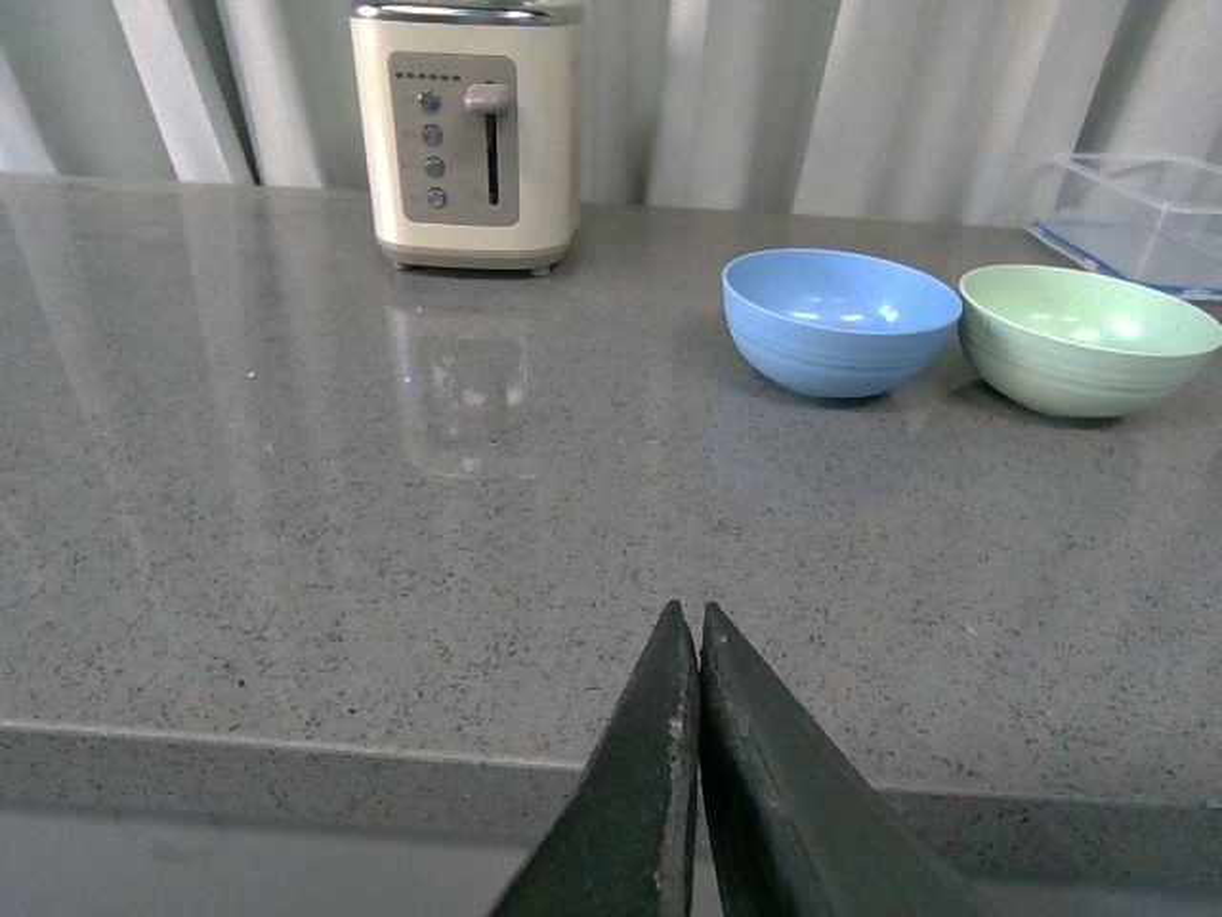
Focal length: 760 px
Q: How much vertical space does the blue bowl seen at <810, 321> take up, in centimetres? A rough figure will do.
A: 6
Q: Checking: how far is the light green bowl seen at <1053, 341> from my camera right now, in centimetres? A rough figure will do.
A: 38
